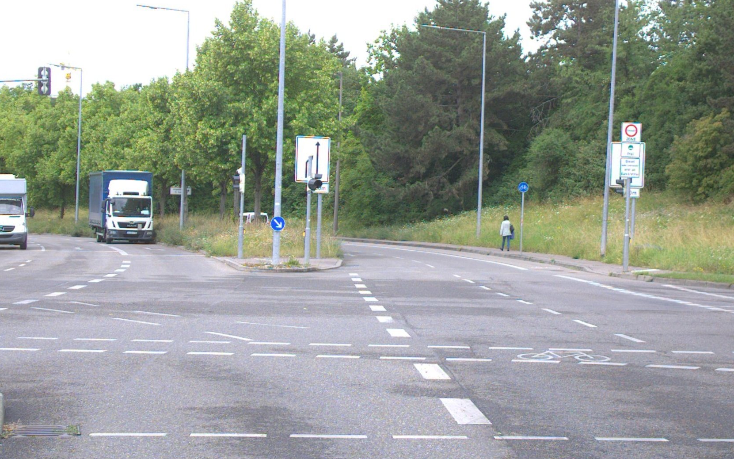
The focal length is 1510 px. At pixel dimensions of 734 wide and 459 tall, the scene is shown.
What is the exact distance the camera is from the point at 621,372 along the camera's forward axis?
15.1 m

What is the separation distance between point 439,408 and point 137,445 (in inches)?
115

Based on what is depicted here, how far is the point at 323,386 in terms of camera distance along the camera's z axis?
13.4m

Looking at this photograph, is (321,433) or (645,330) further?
(645,330)

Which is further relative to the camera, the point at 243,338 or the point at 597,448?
the point at 243,338

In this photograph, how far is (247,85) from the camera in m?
62.8

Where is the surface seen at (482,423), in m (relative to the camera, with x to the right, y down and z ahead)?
(0.84, 1.41, 11.09)

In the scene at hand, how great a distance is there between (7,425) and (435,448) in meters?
2.98

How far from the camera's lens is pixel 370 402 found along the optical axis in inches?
483

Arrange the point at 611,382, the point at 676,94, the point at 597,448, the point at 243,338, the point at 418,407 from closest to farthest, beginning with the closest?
the point at 597,448 → the point at 418,407 → the point at 611,382 → the point at 243,338 → the point at 676,94

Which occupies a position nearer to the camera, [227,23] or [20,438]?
[20,438]

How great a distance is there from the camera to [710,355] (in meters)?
17.4

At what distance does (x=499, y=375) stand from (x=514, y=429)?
3.94 m

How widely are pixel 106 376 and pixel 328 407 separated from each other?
2.96 meters

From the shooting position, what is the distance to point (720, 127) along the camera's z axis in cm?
7108

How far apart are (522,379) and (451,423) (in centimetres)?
310

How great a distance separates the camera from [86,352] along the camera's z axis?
16451 millimetres

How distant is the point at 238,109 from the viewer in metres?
61.7

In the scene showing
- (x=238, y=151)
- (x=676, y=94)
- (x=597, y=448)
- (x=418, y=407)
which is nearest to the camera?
(x=597, y=448)

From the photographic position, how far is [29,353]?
52.7ft

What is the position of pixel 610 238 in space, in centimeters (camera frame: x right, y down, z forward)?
(980, 34, 6123)

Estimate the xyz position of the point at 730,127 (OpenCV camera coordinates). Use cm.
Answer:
(1682, -472, 7045)

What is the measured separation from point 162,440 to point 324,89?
53.1m
